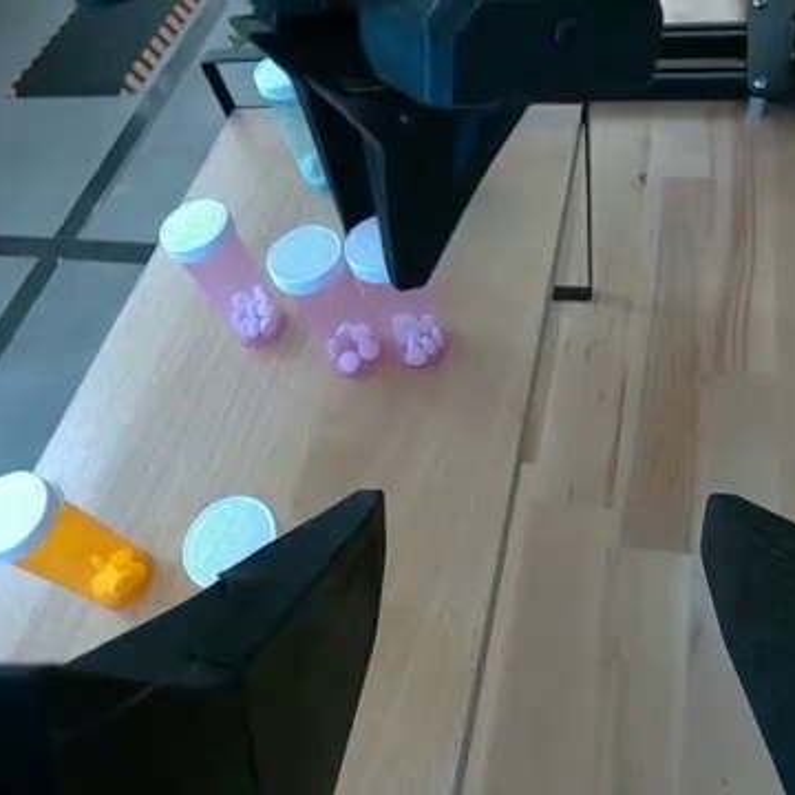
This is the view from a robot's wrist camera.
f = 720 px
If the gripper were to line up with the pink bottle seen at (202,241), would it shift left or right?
left

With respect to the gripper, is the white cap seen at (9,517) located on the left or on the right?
left

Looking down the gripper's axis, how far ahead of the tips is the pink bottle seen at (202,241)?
16.8 cm

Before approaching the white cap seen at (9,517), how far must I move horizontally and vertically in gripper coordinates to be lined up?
left: 15.2 cm / down: 4.7 cm

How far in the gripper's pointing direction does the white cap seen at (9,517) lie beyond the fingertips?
8.7 cm

